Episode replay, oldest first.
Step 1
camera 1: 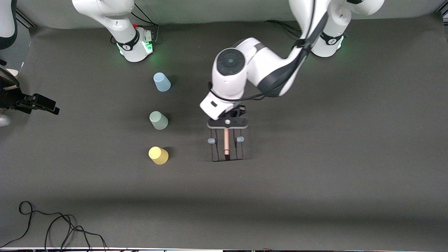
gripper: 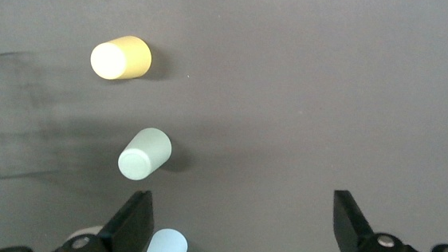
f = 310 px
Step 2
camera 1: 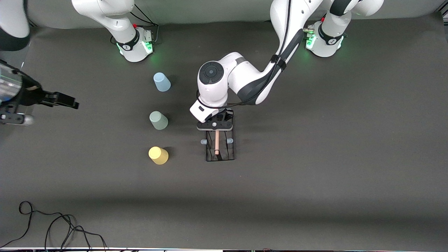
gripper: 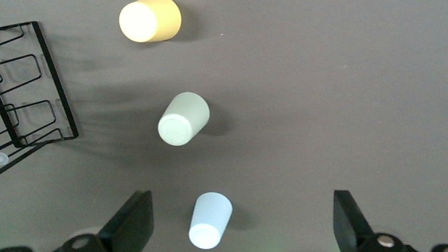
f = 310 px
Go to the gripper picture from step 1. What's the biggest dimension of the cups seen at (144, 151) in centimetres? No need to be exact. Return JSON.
{"answer_cm": 10}

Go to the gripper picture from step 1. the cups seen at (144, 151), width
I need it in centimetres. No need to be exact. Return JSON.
{"answer_cm": 6}

